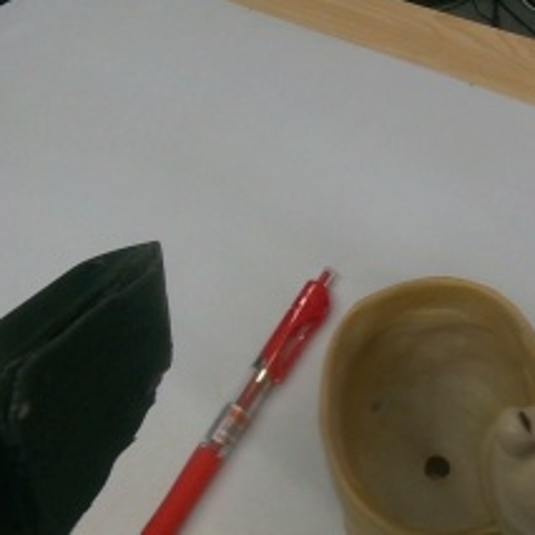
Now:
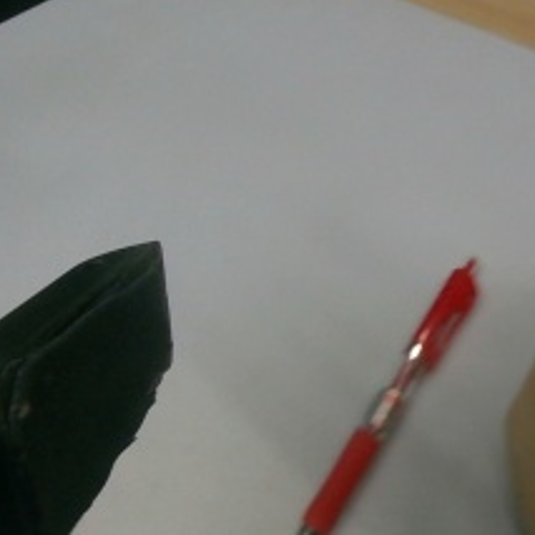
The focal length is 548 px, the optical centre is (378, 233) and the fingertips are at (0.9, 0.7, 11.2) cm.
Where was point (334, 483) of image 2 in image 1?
[173, 501]
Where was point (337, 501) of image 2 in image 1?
[176, 520]
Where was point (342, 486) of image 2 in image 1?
[178, 504]
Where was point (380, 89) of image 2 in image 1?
[258, 110]
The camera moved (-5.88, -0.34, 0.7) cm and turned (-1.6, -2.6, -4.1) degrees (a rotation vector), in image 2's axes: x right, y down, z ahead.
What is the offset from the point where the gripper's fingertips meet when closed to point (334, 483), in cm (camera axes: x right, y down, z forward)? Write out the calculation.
In image 1: (173, 501)
Lens distortion: small
Without the rotation = (173, 501) rotated by (1.6, 2.6, 4.1) degrees = (186, 464)
Disparity in x = 186 - 334 = -148 px
Pixels from centre = 186 - 378 = -192 px
Depth = (focal length * move right - pixels from centre * move ahead) / disparity = (548 * (-5.88) - (-192) * 0.7) / (-148) = (-3222.24 - (-134.4)) / (-148) = -3087.84 / (-148) = 20.9 cm
Right of the camera = (x - centre x) * depth / focal length = (334 - 378) * 20.9 / 548 = -1.7 cm
Down from the camera = (y - centre y) * depth / focal length = (483 - 233) * 20.9 / 548 = 9.5 cm
Offset = (right, down, depth) - fingertips = (-1.7, 9.5, 20.9) - (0.9, 0.7, 11.2) = (-2.6, 8.8, 9.7) cm
Between the fingers? no
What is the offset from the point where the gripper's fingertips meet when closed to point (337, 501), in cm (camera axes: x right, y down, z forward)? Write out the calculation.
In image 1: (176, 520)
Lens distortion: small
Without the rotation = (176, 520) rotated by (1.6, 2.6, 4.1) degrees = (188, 483)
Disparity in x = 188 - 337 = -149 px
Pixels from centre = 188 - 378 = -190 px
Depth = (focal length * move right - pixels from centre * move ahead) / disparity = (548 * (-5.88) - (-190) * 0.7) / (-149) = (-3222.24 - (-133)) / (-149) = -3089.24 / (-149) = 20.7 cm
Right of the camera = (x - centre x) * depth / focal length = (337 - 378) * 20.7 / 548 = -1.5 cm
Down from the camera = (y - centre y) * depth / focal length = (501 - 233) * 20.7 / 548 = 10.1 cm
Offset = (right, down, depth) - fingertips = (-1.5, 10.1, 20.7) - (0.9, 0.7, 11.2) = (-2.4, 9.4, 9.5) cm
Between the fingers? no
